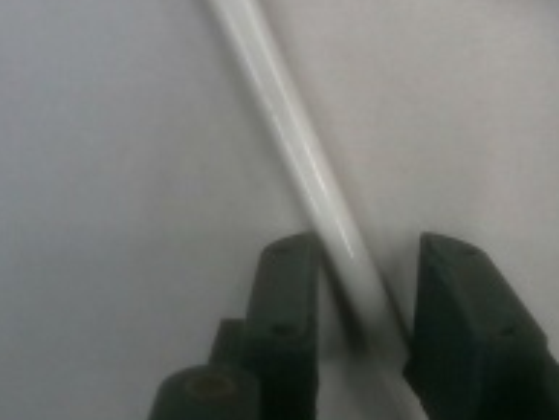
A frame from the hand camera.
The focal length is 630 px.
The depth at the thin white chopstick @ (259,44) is 4.2in.
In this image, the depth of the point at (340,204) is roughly 4.3in.
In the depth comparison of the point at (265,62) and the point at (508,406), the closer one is the point at (508,406).
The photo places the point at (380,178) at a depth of 4.2in.
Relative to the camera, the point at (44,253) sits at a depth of 4.4in.
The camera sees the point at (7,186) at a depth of 4.4in.
